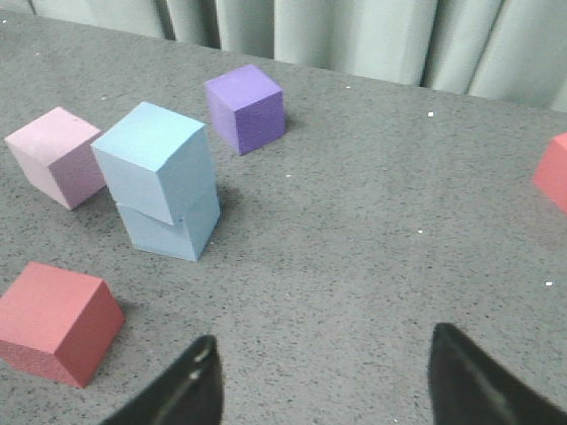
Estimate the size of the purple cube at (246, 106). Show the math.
True size: about 8.4 cm
Opposite edges: (232, 70), (263, 145)
Size in pixels = sqrt((263 - 232)^2 + (145 - 70)^2) = 81 px
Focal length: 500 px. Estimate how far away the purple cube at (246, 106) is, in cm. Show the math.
Distance = focal length * true size / size in pixels = 500 * 8.4 / 81 = 51.9 cm
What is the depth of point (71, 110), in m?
0.58
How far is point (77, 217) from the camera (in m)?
0.48
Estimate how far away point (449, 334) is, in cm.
10.8
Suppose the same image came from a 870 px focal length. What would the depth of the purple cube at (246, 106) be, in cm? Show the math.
Distance = focal length * true size / size in pixels = 870 * 8.4 / 81 = 90.2 cm
